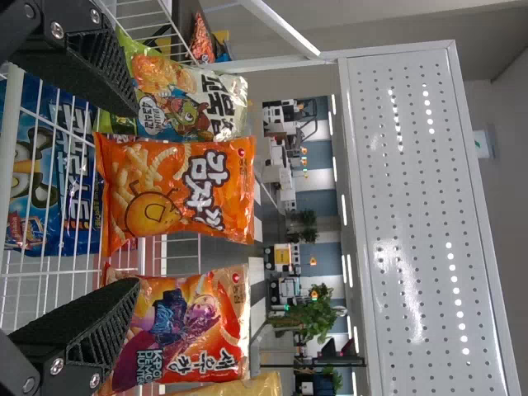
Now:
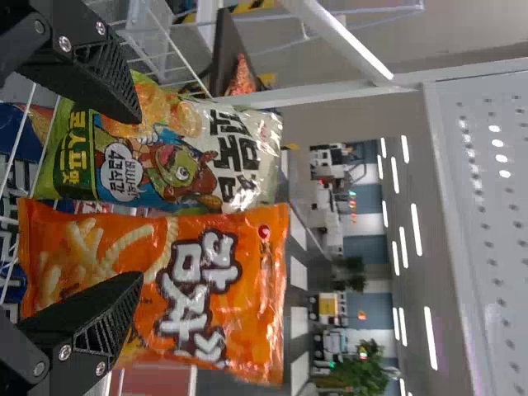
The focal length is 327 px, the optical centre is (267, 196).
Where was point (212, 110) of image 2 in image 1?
[202, 75]
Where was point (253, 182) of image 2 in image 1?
[231, 123]
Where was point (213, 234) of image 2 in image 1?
[212, 153]
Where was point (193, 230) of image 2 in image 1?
[200, 150]
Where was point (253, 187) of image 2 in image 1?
[231, 127]
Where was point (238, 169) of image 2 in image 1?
[222, 114]
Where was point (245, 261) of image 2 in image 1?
[231, 168]
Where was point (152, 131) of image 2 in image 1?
[167, 89]
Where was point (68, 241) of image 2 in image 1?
[128, 156]
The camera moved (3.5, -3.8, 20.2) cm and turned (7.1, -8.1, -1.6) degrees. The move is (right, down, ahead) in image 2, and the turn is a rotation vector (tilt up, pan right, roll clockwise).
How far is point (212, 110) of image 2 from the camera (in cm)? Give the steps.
Same point in image 1: (202, 75)
Lens distortion: small
With the camera's turn undone = (202, 75) rotated by (-7.1, 8.1, 1.6) degrees = (253, 120)
Shift in x = 253 - 212 = 41 px
Pixels from centre = 253 - 267 = -14 px
Depth = (focal length * move right - pixels from centre * move ahead) / shift = (327 * 3.5 - (-14) * 20.2) / 41 = (1144.5 - (-282.8)) / 41 = 1427.3 / 41 = 34.8 cm
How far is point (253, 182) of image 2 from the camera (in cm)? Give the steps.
Same point in image 1: (231, 123)
Lens distortion: small
With the camera's turn undone = (231, 123) rotated by (-7.1, 8.1, 1.6) degrees = (279, 165)
Shift in x = 279 - 253 = 26 px
Pixels from centre = 279 - 267 = 12 px
Depth = (focal length * move right - pixels from centre * move ahead) / shift = (327 * 3.5 - 12 * 20.2) / 26 = (1144.5 - 242.4) / 26 = 902.1 / 26 = 34.7 cm
